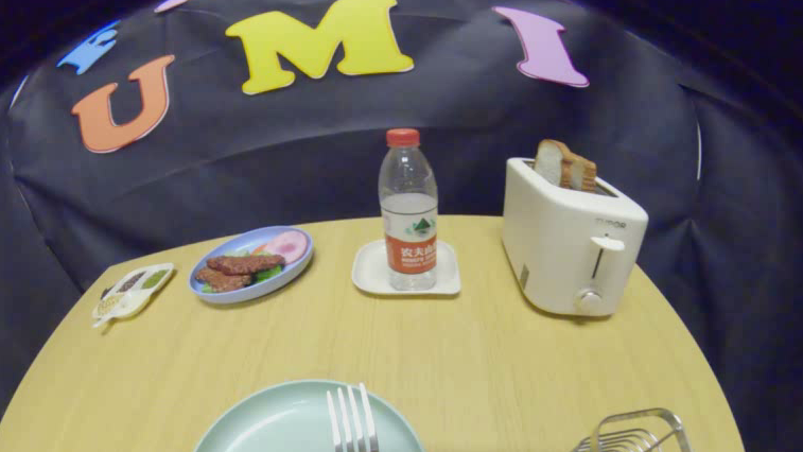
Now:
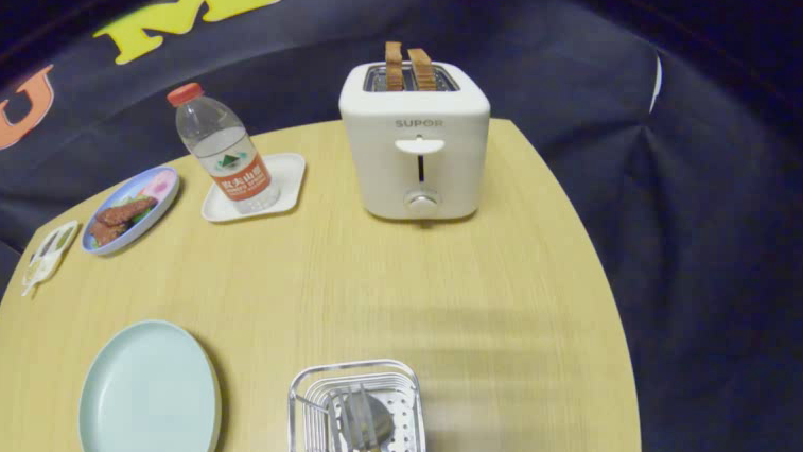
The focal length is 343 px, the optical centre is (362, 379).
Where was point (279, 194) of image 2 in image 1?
[436, 277]
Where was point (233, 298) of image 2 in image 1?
[412, 372]
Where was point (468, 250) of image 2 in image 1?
[614, 343]
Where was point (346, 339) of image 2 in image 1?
[542, 418]
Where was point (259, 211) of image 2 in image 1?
[420, 290]
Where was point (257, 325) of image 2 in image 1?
[447, 401]
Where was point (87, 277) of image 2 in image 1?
[191, 324]
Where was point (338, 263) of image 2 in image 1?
[517, 349]
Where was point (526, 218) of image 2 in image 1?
[642, 316]
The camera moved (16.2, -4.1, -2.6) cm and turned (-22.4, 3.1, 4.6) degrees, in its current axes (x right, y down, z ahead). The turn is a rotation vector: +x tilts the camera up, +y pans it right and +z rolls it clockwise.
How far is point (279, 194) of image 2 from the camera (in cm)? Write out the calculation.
Match in image 1: (436, 277)
Lens distortion: too large to triangulate
Depth by eye: about 35.6 cm
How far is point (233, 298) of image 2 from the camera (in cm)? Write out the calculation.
Match in image 1: (412, 372)
Lens distortion: too large to triangulate
Depth by eye: about 33.4 cm
